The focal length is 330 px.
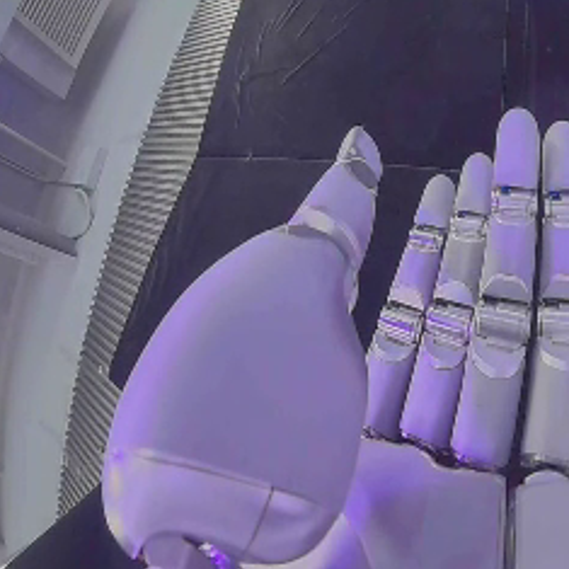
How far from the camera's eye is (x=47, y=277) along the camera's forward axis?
1.620m

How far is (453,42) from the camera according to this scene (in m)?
0.680

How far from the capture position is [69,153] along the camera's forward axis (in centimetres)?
181.1

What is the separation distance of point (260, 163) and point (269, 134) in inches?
3.29

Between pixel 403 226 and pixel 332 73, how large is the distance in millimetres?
474

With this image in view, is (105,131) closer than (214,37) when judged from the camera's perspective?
No

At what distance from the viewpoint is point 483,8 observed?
2.098ft

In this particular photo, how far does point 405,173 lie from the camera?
0.721 m

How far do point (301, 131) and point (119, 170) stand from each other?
1.076 m

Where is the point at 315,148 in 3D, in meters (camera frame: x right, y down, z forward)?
(0.085, -0.309, 0.890)

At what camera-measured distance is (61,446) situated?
55.16 inches

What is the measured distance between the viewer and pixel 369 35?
2.768 ft

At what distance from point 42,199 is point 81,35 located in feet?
2.786

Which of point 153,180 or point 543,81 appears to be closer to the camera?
point 543,81

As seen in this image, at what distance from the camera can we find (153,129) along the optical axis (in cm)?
147.7

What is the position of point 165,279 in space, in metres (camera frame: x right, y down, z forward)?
(-0.440, -0.011, 1.179)

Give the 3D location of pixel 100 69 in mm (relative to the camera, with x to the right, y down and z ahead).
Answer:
(-1245, -1087, 1798)

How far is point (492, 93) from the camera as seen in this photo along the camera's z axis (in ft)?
1.986

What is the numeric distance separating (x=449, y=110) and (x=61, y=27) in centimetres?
211.3

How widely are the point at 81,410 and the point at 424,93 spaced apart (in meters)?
1.708

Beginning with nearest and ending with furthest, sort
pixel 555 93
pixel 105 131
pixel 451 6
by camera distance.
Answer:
1. pixel 555 93
2. pixel 451 6
3. pixel 105 131

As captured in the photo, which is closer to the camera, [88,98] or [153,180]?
[153,180]

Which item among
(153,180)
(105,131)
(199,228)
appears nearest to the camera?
(199,228)
